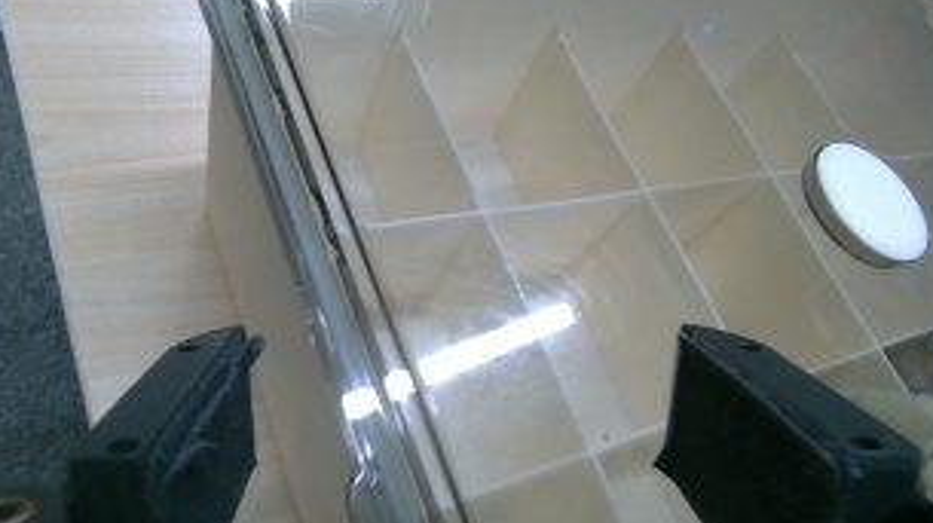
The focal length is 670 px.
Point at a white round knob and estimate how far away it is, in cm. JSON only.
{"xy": [864, 203], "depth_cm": 16.2}
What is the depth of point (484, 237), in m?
0.167
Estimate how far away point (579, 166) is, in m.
0.211
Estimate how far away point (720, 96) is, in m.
0.227
